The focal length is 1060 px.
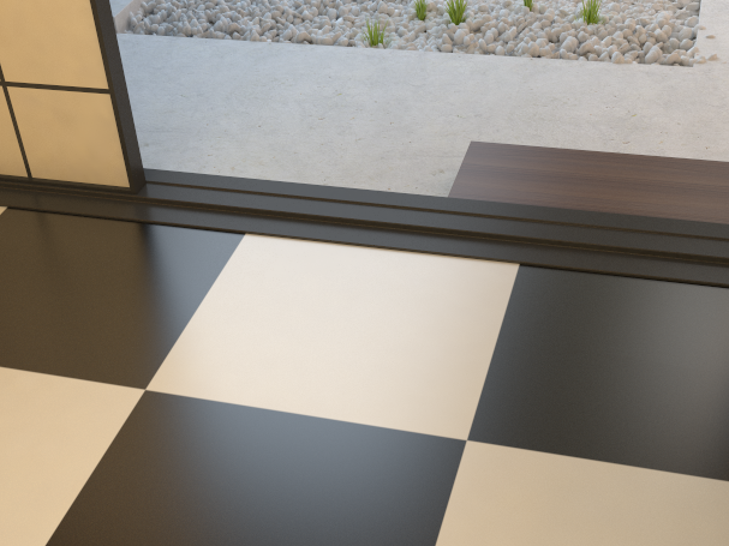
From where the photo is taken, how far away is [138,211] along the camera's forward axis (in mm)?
2696

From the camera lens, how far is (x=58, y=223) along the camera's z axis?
2.68 meters

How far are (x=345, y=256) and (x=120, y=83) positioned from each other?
691 millimetres

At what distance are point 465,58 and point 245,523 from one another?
2248 mm

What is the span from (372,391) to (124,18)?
8.08 ft

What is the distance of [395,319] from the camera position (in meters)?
2.29

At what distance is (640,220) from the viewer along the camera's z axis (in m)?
2.55

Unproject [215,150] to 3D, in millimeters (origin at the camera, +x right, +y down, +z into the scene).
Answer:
(-447, -362, 3236)

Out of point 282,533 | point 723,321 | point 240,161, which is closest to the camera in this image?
point 282,533

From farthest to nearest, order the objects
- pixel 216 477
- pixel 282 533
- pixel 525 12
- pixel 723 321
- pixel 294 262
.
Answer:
pixel 525 12, pixel 294 262, pixel 723 321, pixel 216 477, pixel 282 533

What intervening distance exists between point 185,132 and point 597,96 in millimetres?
1272

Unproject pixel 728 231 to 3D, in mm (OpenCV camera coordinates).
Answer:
(830, -91, 2497)

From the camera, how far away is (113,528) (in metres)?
1.82

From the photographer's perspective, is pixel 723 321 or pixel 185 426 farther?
pixel 723 321

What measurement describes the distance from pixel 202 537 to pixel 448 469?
0.46m

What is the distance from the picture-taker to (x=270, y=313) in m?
2.33

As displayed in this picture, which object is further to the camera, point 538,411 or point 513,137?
point 513,137

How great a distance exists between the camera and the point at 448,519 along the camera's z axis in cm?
181

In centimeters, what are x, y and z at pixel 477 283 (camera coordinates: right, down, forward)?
(25, 3, 238)

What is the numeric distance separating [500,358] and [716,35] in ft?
6.63

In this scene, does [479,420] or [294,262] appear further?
[294,262]

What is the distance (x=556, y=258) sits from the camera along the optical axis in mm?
2439

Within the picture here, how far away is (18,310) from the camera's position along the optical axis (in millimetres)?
2381
